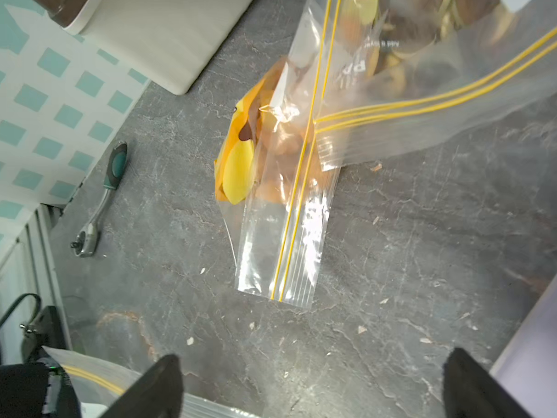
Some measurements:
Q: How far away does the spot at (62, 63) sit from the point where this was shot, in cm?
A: 49 centimetres
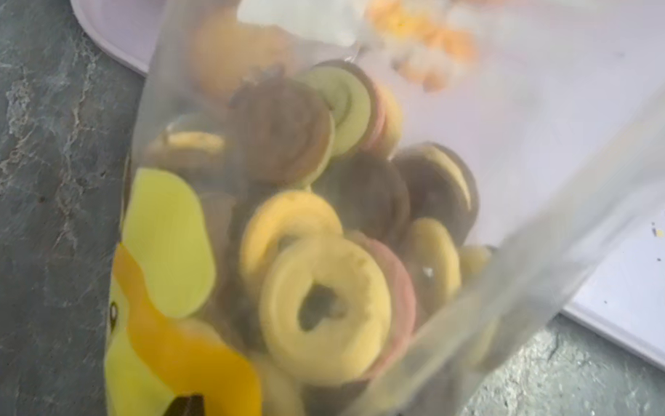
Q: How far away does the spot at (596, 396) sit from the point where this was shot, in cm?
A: 21 centimetres
